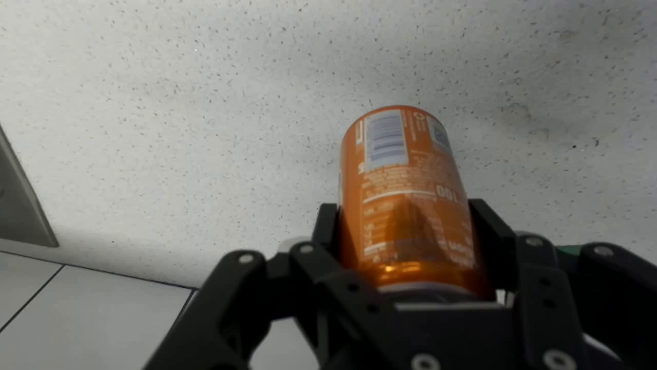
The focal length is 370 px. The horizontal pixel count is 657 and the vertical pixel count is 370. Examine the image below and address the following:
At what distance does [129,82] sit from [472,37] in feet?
1.012

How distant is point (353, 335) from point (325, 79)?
26.9cm

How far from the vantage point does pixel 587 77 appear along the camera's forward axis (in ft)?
0.934

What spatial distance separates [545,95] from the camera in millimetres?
297

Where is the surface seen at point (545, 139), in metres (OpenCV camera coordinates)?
(0.183, -0.035, 0.320)

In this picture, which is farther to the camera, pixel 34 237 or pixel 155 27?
pixel 34 237

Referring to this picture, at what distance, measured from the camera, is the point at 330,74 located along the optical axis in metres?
0.318

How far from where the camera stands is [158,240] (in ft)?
1.609

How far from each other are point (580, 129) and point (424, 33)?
15.3 centimetres

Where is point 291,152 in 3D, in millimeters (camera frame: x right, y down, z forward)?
(-40, -28, 373)

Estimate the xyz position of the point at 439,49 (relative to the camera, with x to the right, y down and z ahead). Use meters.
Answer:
(0.084, -0.102, 0.291)

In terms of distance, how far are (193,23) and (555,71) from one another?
291 mm

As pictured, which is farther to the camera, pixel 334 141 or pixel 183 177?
pixel 183 177

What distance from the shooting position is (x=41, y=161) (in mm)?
440

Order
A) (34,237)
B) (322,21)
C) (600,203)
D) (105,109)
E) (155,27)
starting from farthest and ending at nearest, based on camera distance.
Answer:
(34,237)
(105,109)
(600,203)
(155,27)
(322,21)

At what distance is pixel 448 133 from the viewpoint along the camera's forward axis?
1.086 ft

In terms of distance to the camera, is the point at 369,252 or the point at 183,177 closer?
the point at 369,252

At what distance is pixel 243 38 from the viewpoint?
0.313 metres

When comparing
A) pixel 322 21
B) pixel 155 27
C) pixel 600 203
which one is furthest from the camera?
pixel 600 203

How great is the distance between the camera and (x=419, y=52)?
0.295 m

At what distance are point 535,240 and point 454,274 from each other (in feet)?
0.092

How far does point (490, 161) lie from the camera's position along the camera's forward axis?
34.1cm

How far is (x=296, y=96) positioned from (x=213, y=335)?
0.275 metres
